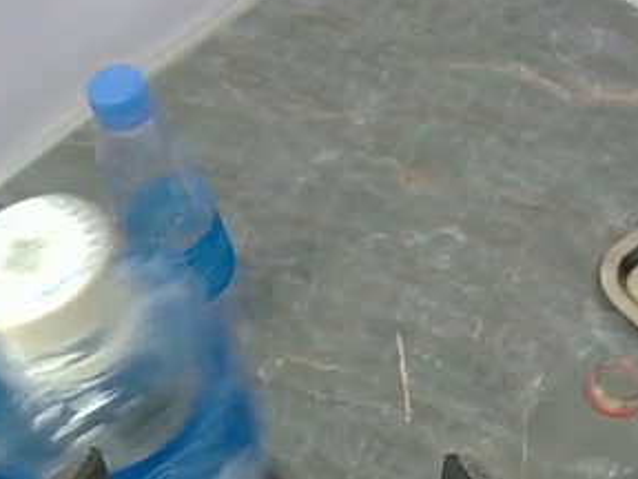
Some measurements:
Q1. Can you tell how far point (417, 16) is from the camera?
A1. 31.8 inches

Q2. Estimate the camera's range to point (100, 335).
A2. 6.8 inches

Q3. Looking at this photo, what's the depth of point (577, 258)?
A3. 25.2 inches

